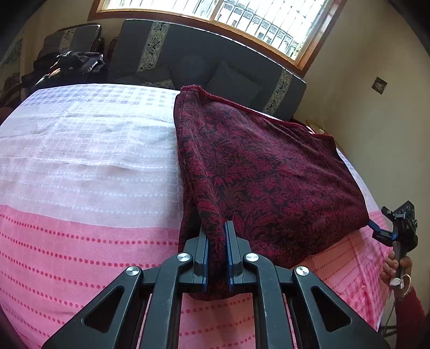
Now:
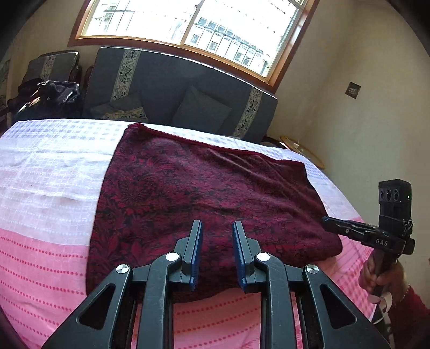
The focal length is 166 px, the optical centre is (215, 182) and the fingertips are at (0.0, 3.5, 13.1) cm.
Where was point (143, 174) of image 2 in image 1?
[219, 140]
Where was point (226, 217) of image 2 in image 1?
[302, 183]
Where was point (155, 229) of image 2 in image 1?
[251, 198]
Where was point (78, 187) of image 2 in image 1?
[130, 155]
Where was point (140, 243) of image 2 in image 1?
[240, 216]
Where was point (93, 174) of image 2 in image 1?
[147, 140]
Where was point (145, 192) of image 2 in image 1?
[228, 159]
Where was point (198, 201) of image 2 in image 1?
[280, 167]
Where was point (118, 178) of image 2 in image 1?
[196, 143]
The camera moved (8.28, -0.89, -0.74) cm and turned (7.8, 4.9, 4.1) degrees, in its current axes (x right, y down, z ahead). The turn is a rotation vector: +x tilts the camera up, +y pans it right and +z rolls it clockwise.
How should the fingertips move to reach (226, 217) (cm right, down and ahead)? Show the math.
Same point in image 1: (302, 183)
Lens distortion: too large to triangulate
Depth ~ 19.3 cm
Right of the camera ~ 1.2 cm
Down from the camera ~ 4.2 cm
Offset = (right, down, depth) - fingertips = (1.2, 4.2, 19.3) - (0.0, 3.5, 13.1) = (1.2, 0.7, 6.2) cm
Between the fingers? no
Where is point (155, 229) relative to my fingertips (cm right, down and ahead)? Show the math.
Same point in image 1: (251, 198)
Lens distortion: small
With the camera's turn undone = (251, 198) rotated by (-7.8, -4.9, -4.1) degrees = (239, 219)
Shift in x = 239 - 155 = 84 px
Pixels from centre = 239 - 215 = 24 px
Depth = (focal length * move right - pixels from centre * move ahead) / shift = (166 * 8.28 - 24 * (-0.74)) / 84 = (1374.48 - (-17.76)) / 84 = 1392.24 / 84 = 16.6 cm
Right of the camera ~ -6.4 cm
Down from the camera ~ 5.1 cm
Offset = (right, down, depth) - fingertips = (-6.4, 5.1, 16.6) - (0.0, 3.5, 13.1) = (-6.4, 1.6, 3.5) cm
Between the fingers? no
